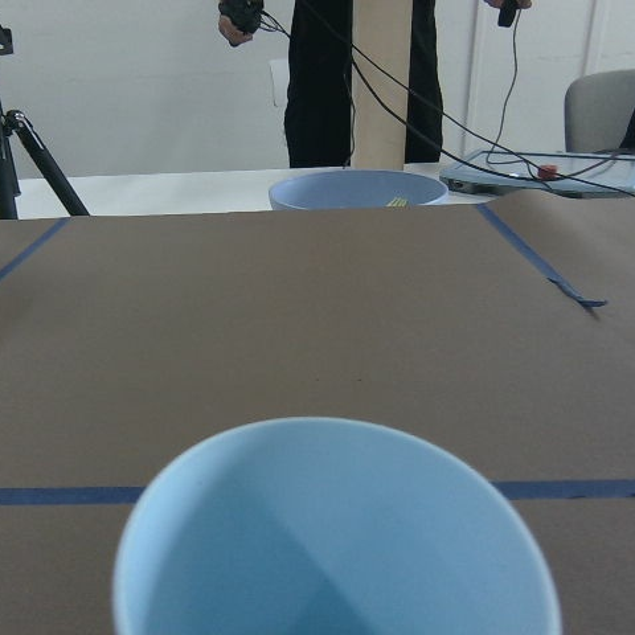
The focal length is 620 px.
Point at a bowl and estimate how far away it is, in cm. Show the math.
Position in the image: (335, 188)
Edge pixels: (269, 191), (443, 185)
Size in the image = √((443 − 269)² + (191 − 185)²) = 174 px
Real size ≈ 19.7 cm
Distance = focal length × real size ÷ size in the image = 620 × 19.7 ÷ 174 = 70.2 cm
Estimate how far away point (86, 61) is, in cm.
227.2
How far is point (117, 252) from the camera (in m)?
0.51
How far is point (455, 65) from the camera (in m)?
2.27
